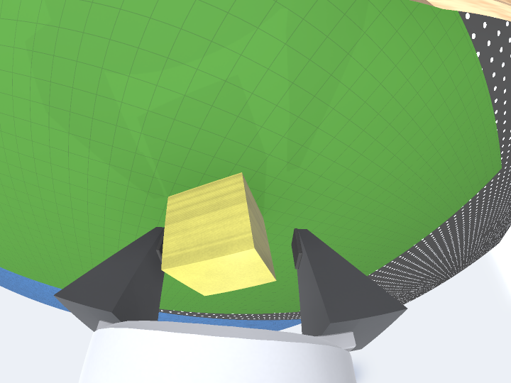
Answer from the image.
The forward distance from the fingertips along the gripper's pointing direction to the spot at pixel [383, 44] is 0.9 cm.
Looking down the gripper's axis, the fingertips are behind the spot at pixel [291, 81] by 0.8 cm.
The left-right offset of the block with respect to the end effector is 0.3 cm to the left.
